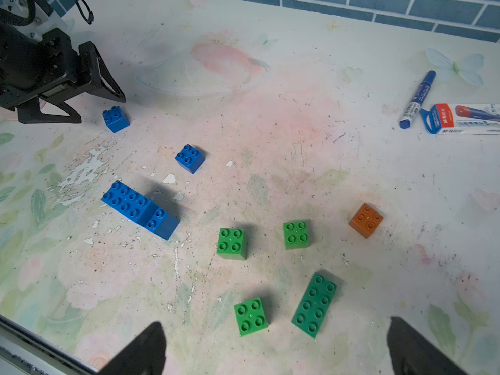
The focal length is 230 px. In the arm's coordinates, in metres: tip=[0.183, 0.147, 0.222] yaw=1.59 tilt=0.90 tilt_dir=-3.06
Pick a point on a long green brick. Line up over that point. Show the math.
Long green brick: at (315, 304)
Where the gripper would land: (285, 316)
Error right in the image ≈ 0.036 m
Error up in the image ≈ 0.012 m
Image right, in the arm's axes = (cos(yaw), sin(yaw)) = (cos(1.59), sin(1.59)) = (-0.019, 1.000)
Image up, in the arm's axes = (-sin(yaw), cos(yaw)) = (-1.000, -0.019)
Move = error right * image right + error up * image up = 0.036 * (-0.019, 1.000) + 0.012 * (-1.000, -0.019) = (-0.013, 0.036) m
Target = tip + move = (0.183, 0.147) + (-0.013, 0.036) = (0.170, 0.183) m
Length of the move = sqrt((-0.013)^2 + 0.036^2) = 0.038 m
Lined up already (within 0.02 m)? 0.038 >= 0.02, so no
